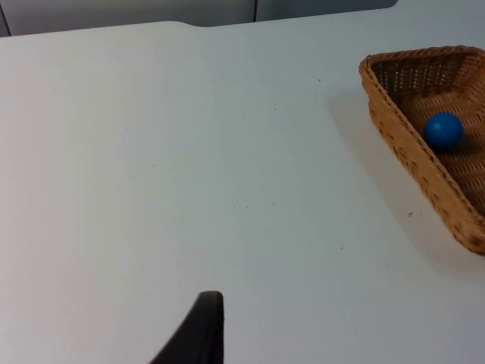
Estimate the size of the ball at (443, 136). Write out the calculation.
Real size ≈ 4.5 cm
Edge pixels: (443, 112), (443, 150)
Apparent size = 150 − 112 = 38 px
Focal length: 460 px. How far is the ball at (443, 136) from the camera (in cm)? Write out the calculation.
Distance = focal length × real size ÷ apparent size = 460 × 4.5 ÷ 38 = 54.5 cm
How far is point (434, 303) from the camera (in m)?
0.446
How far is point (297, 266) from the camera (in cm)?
46.0
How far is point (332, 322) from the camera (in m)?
0.423
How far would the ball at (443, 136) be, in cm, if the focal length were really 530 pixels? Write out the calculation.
Distance = focal length × real size ÷ apparent size = 530 × 4.5 ÷ 38 = 62.8 cm
